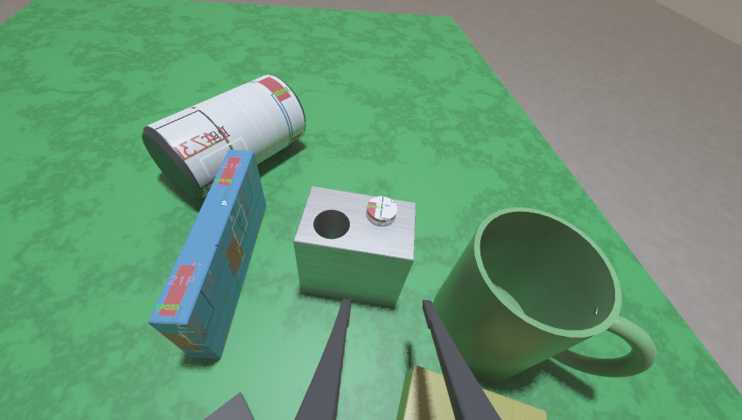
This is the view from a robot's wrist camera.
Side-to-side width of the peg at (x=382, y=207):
1.8cm
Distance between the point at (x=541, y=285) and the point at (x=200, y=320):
21.0cm
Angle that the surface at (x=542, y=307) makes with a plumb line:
0 deg
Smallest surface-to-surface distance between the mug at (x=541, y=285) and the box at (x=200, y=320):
13.8cm
